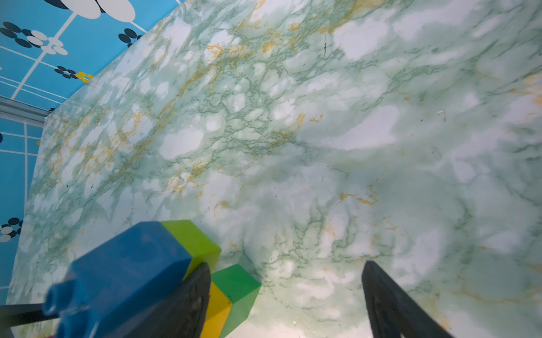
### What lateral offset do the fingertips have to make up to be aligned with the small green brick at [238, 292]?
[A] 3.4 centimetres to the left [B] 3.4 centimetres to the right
A

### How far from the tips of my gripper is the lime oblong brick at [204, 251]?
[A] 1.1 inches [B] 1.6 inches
B

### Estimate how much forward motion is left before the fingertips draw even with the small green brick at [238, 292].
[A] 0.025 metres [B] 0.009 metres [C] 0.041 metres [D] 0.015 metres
A

